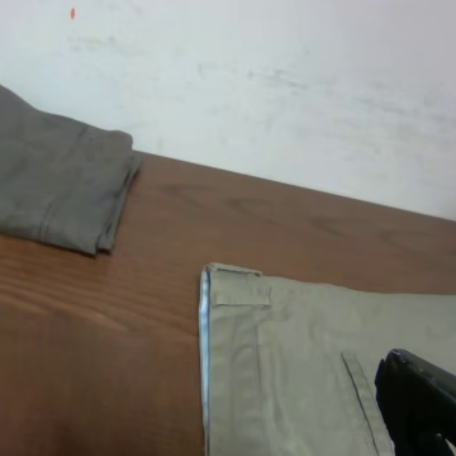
Query: Do I correct left or right to get aligned with the khaki cloth at (298, 337)?
Result: right
Query: In the approach direction, what's the distance between the fingertips and the khaki cloth at (298, 337)? Use centimeters.
Result: 19
